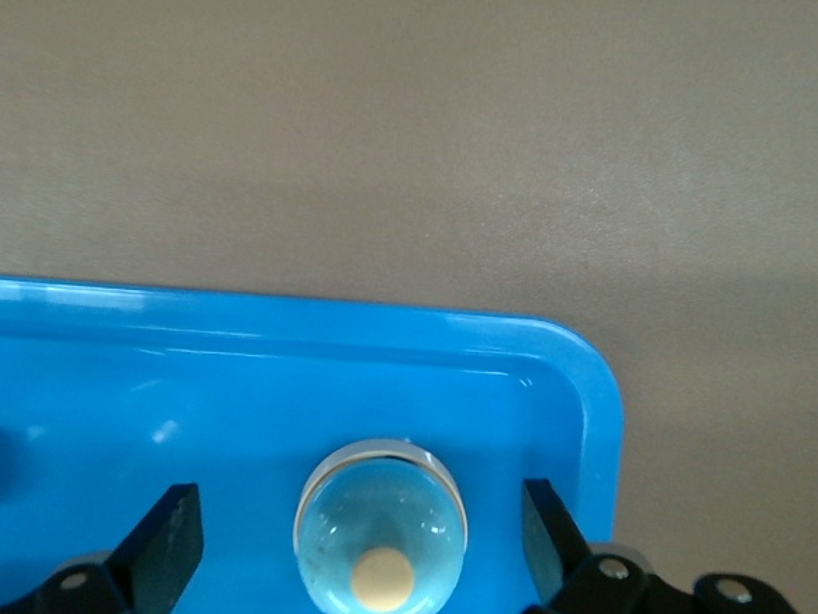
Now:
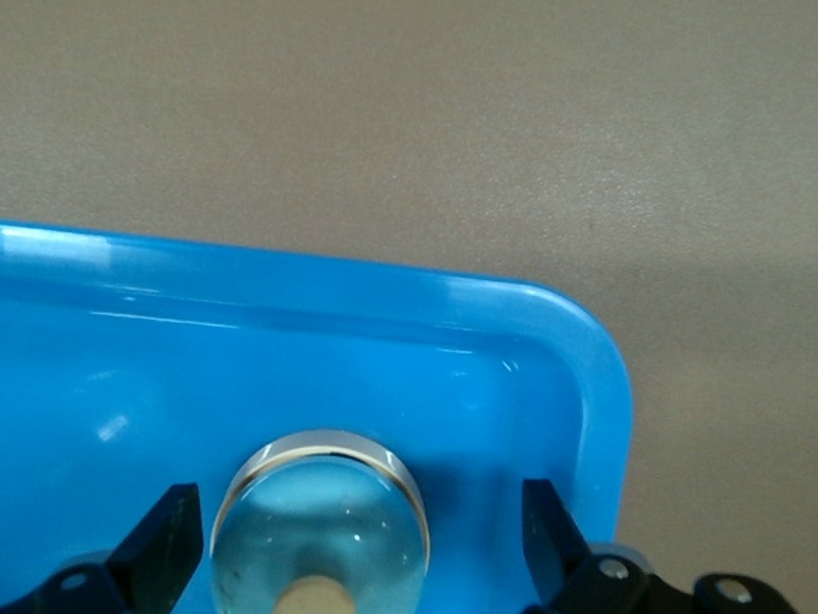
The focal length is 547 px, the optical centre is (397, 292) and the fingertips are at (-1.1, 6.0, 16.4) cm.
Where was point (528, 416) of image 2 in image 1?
[540, 420]
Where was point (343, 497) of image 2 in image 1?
[398, 490]
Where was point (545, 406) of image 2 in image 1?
[553, 412]
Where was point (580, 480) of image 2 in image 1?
[584, 470]
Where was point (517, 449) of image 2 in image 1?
[531, 445]
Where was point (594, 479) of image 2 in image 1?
[596, 469]
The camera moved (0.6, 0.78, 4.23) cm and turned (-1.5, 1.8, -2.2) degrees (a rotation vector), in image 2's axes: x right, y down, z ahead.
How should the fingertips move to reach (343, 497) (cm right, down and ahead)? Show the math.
In image 1: (398, 490)
Lens distortion: small
With the camera's turn undone = (398, 490) rotated by (1.5, -1.8, 2.2) degrees = (374, 474)
Parallax in x = 374 − 343 = 31 px
Pixels from centre = 374 − 397 = -23 px
Depth = (focal length × move right − pixels from centre × move ahead) / parallax = (547 × 0.6 − (-23) × 4.23) / 31 = (328.2 − (-97.29)) / 31 = 425.49 / 31 = 13.7 cm
Right of the camera = (x − centre x) × depth / focal length = (343 − 397) × 13.7 / 547 = -1.4 cm
Down from the camera = (y − centre y) × depth / focal length = (497 − 292) × 13.7 / 547 = 5.1 cm
Offset = (right, down, depth) − fingertips = (-1.4, 5.1, 13.7) − (-1.1, 6.0, 16.4) = (-0.3, -0.9, -2.7) cm
Is that point where the fingertips would close? maybe
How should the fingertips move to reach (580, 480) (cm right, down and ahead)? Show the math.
In image 1: (584, 470)
Lens distortion: small
With the camera's turn undone = (584, 470) rotated by (1.5, -1.8, 2.2) degrees = (557, 459)
Parallax in x = 557 − 580 = -23 px
Pixels from centre = 557 − 397 = 160 px
Depth = (focal length × move right − pixels from centre × move ahead) / parallax = (547 × 0.6 − 160 × 4.23) / (-23) = (328.2 − 676.8) / (-23) = -348.6 / (-23) = 15.2 cm
Right of the camera = (x − centre x) × depth / focal length = (580 − 397) × 15.2 / 547 = 5.1 cm
Down from the camera = (y − centre y) × depth / focal length = (480 − 292) × 15.2 / 547 = 5.2 cm
Offset = (right, down, depth) − fingertips = (5.1, 5.2, 15.2) − (-1.1, 6.0, 16.4) = (6.2, -0.8, -1.2) cm
Is that point where the fingertips would close? no
